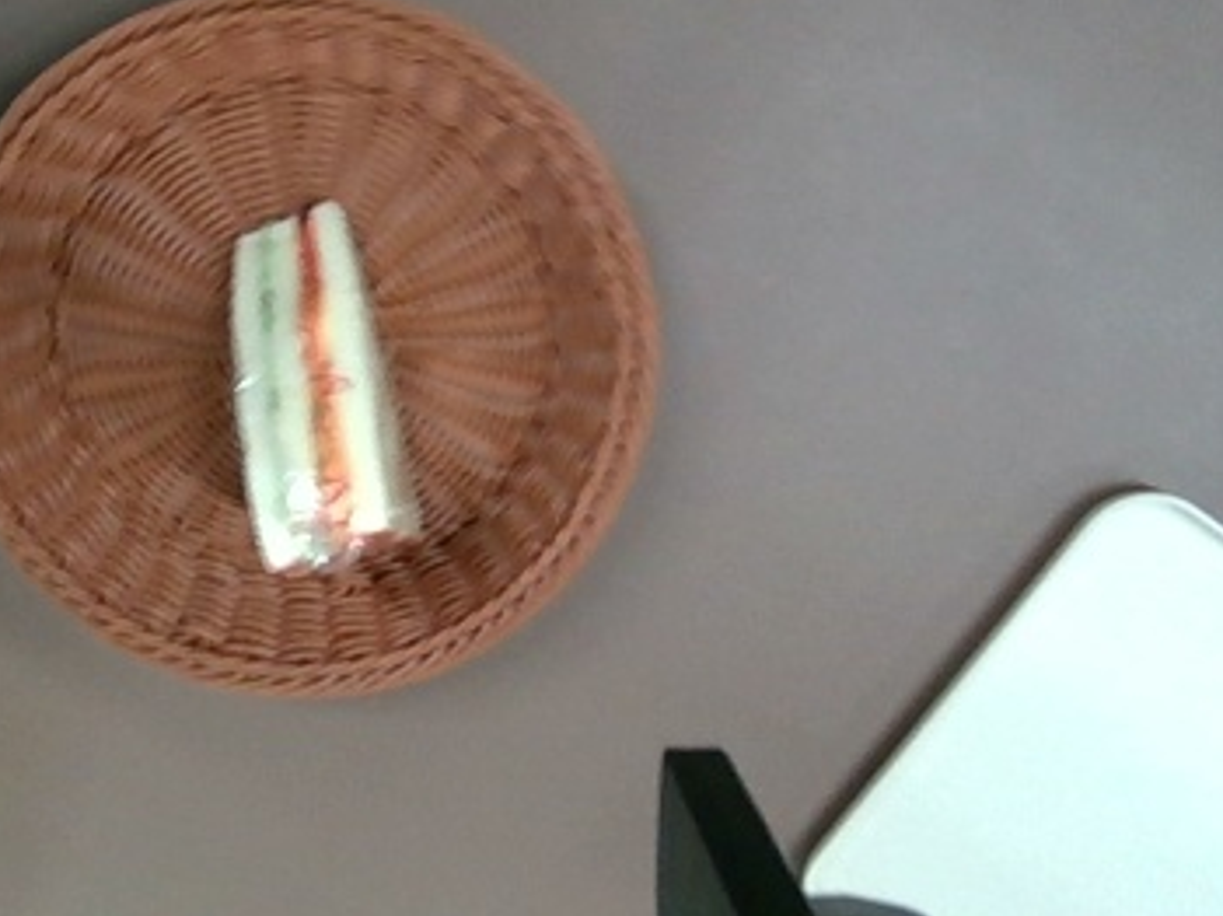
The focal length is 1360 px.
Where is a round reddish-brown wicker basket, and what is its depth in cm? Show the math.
Position in the image: (64, 162)
Edge pixels: (182, 673), (405, 3)
Size in pixels = sqrt((405 - 182)^2 + (673 - 3)^2) = 706 px
Physical size ≈ 28.9 cm
Depth = focal length * physical size / size in pixels = 1360 * 28.9 / 706 = 55.7 cm
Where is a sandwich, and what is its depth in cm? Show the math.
Position in the image: (312, 396)
Edge pixels: (234, 405), (384, 371)
Size in pixels = sqrt((384 - 234)^2 + (405 - 371)^2) = 154 px
Physical size ≈ 5.8 cm
Depth = focal length * physical size / size in pixels = 1360 * 5.8 / 154 = 51.2 cm
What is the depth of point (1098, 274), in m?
0.587
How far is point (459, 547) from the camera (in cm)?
59.1
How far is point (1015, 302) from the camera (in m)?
0.590
